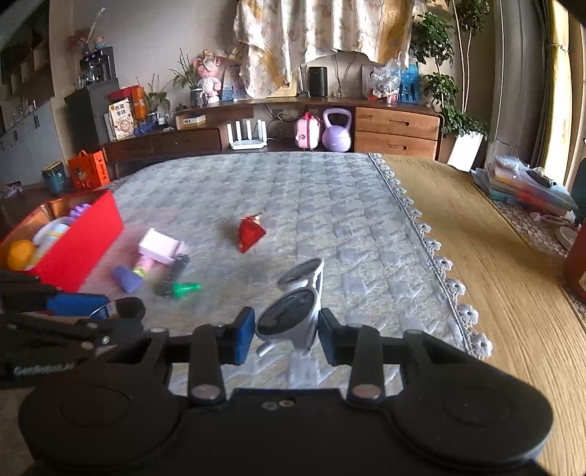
Estimate the distance from the camera to the spot at pixel column 442, row 348.
around 7.3 cm
What distance separates the spot at pixel column 336, row 178 from the spot at pixel column 501, row 358?
around 35.9 cm
i need the depth for the spot at pixel column 426, row 319
around 20.2 cm
Tell me how far into the scene the spot at pixel column 193, row 73 sits, measured from the camera.
around 160.4 cm
What's the distance to the spot at pixel column 501, row 358 from the camera position?
around 15.8 cm
Please tell me the depth of the spot at pixel column 241, row 130 as seen from the camera.
around 173.8 cm
Please give distance of the spot at pixel column 241, row 130 from the spot at pixel column 426, row 319.
around 182.2 cm
Hey, which is nearer the camera, the spot at pixel column 336, row 178 or the spot at pixel column 285, row 101?
the spot at pixel column 336, row 178
